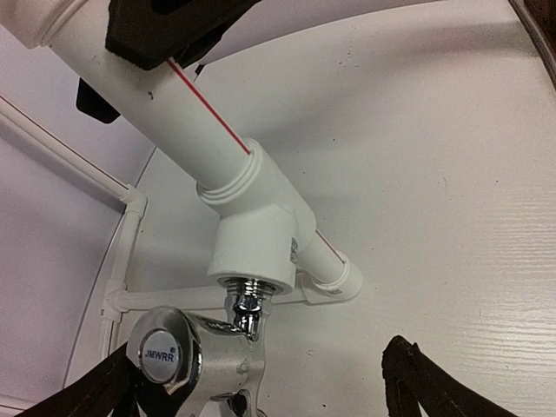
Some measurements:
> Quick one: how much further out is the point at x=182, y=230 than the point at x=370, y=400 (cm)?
22.7 cm
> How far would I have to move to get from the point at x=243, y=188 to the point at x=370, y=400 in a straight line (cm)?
20.6 cm
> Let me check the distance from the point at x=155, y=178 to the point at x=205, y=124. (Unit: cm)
49.6 cm
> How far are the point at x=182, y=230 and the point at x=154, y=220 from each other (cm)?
8.8 cm
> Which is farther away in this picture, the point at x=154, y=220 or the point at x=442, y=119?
the point at x=154, y=220
